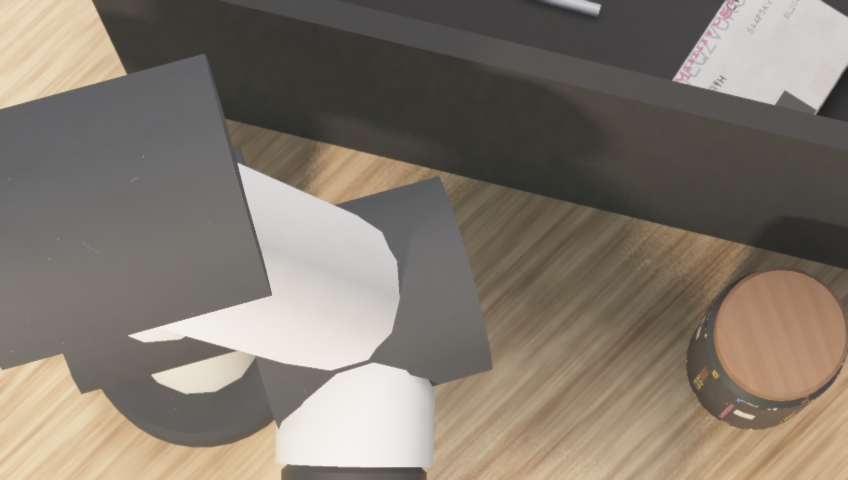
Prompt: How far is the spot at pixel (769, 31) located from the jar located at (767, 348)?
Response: 20.0 cm

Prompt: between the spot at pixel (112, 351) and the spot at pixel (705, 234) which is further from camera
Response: the spot at pixel (705, 234)

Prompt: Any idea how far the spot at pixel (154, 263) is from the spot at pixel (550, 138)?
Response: 37.3 cm

